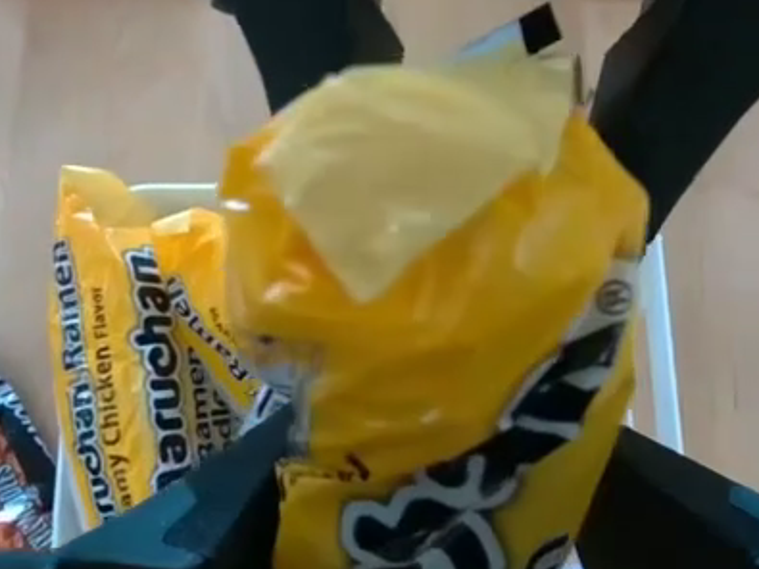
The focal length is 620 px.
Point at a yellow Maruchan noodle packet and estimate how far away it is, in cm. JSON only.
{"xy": [435, 204], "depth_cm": 5.8}
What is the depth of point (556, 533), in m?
0.073
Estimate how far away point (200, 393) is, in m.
0.184
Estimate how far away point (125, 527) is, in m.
0.063
